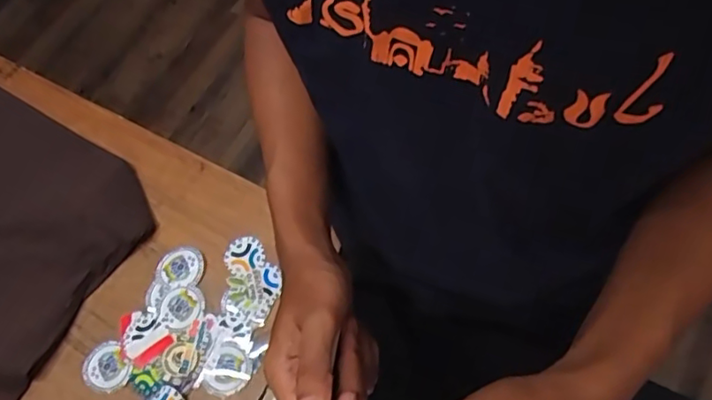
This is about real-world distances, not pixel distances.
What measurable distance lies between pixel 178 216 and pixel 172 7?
1.432 meters

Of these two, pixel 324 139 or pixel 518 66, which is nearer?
pixel 518 66

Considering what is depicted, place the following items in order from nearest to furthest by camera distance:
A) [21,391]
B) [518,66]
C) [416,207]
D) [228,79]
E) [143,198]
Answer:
1. [518,66]
2. [416,207]
3. [21,391]
4. [143,198]
5. [228,79]

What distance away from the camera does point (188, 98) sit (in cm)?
181.2

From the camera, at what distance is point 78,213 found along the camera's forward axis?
0.802 meters

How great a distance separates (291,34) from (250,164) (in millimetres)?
1319

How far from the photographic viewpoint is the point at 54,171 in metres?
0.841

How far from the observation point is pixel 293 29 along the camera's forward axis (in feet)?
1.251

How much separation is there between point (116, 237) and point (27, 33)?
4.983ft

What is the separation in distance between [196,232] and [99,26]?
1465 millimetres

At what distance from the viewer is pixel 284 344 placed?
0.377 metres

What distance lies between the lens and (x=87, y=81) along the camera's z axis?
5.878 ft

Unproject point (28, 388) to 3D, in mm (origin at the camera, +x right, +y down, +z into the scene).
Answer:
(-405, 232, 718)

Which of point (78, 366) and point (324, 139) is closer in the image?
point (324, 139)

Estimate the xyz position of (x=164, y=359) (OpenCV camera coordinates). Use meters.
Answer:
(-0.235, 0.195, 0.716)

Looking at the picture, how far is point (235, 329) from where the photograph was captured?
73.1 centimetres

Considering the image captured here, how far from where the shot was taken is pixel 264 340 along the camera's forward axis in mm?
730

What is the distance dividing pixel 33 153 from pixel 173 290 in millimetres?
331

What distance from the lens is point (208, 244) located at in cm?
77.8

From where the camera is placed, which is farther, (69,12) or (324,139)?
(69,12)

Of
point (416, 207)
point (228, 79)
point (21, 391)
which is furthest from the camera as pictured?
point (228, 79)

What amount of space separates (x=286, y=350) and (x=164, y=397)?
39.1 centimetres

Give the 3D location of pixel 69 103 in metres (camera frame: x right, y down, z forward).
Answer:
(-0.456, -0.153, 0.896)
